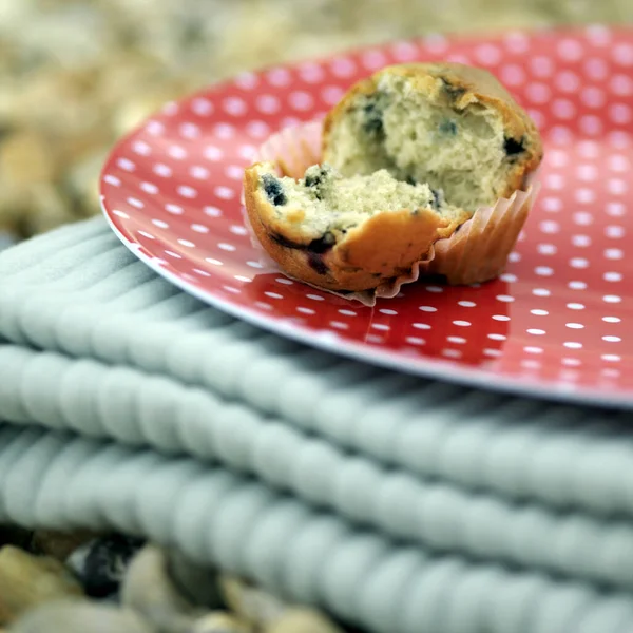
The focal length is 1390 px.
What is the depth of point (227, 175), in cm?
47.1
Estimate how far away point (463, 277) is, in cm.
41.2
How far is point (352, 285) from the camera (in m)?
0.39
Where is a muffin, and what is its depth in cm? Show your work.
Position in the image: (401, 184)
Edge pixels: (260, 241), (536, 131)
Size in the image = sqrt((536 - 260)^2 + (241 - 131)^2) = 297 px
True size ≈ 8.8 cm
Depth = focal length * true size / size in the image = 1390 * 8.8 / 297 = 41.2 cm
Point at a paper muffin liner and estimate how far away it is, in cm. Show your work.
Position in the image: (442, 256)
Edge pixels: (254, 161), (507, 256)
Size in the image = sqrt((507 - 254)^2 + (256 - 161)^2) = 270 px
True size ≈ 8.0 cm
Depth = focal length * true size / size in the image = 1390 * 8.0 / 270 = 41.2 cm
